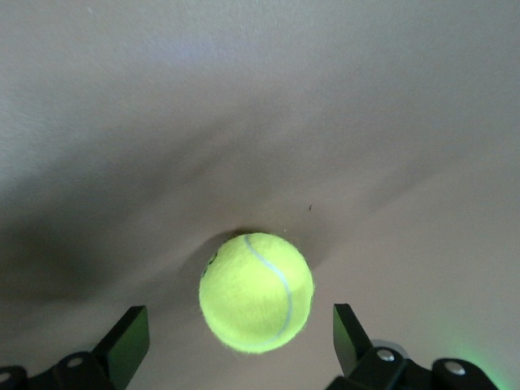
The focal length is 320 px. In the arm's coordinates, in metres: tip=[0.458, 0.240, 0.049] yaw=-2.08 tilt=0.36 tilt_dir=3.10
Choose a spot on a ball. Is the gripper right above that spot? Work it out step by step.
Ball: pixel (257, 284)
Going straight down, the gripper lands at: (241, 310)
Gap right in the image ≈ 0.009 m
Gap up in the image ≈ 0.012 m
Image right, in the arm's axes = (cos(yaw), sin(yaw)) = (cos(-2.08), sin(-2.08)) = (-0.487, -0.873)
Image up, in the arm's axes = (-sin(yaw), cos(yaw)) = (0.873, -0.487)
Move = gap right × image right + gap up × image up = 0.009 × (-0.487, -0.873) + 0.012 × (0.873, -0.487) = (0.006, -0.014) m
Target = tip + move = (0.458, 0.240) + (0.006, -0.014) = (0.464, 0.226) m
Length of the move = √(0.006² + (-0.014)²) = 0.015 m
Lined up (within 0.02 m)? 0.015 < 0.02, so yes
